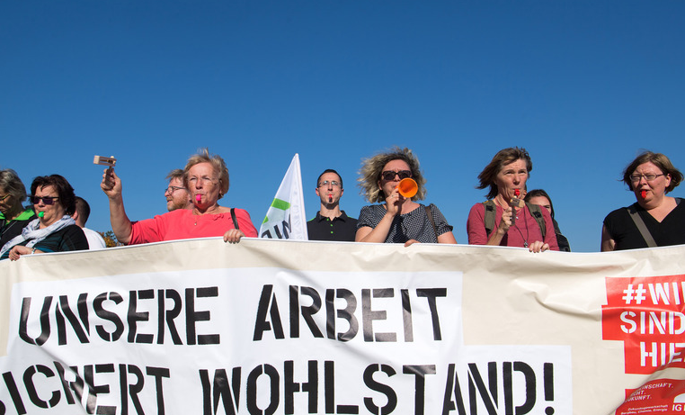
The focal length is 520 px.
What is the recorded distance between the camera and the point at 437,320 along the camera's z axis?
11.0 ft

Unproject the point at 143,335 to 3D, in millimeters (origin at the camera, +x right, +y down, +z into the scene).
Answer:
(-1289, 827, 3362)

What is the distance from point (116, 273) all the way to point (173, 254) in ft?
1.44

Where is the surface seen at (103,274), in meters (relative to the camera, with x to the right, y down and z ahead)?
(-1.61, 0.45, 3.51)

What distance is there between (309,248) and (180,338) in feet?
3.28

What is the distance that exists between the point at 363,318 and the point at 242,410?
0.93 meters

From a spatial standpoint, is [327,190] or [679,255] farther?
[327,190]

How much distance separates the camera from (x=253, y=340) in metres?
3.25

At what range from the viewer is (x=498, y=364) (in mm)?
3302

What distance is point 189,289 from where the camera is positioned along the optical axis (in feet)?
11.0

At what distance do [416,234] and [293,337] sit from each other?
1.26m

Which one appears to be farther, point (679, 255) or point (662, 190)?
point (662, 190)

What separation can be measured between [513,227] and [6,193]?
4.89 metres

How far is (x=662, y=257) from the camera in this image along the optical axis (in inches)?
135

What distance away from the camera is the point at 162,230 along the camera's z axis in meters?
4.03

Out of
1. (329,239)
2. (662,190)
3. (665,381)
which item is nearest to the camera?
(665,381)

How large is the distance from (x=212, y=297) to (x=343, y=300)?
84cm

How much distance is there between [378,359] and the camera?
10.8ft

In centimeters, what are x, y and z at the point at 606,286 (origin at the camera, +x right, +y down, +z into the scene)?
(174, 52, 342)

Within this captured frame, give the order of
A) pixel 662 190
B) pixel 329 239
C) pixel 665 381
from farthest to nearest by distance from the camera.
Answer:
1. pixel 329 239
2. pixel 662 190
3. pixel 665 381

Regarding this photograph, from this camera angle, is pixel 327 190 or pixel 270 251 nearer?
pixel 270 251

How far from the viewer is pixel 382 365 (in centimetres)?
330

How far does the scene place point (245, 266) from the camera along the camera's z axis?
3.36 metres
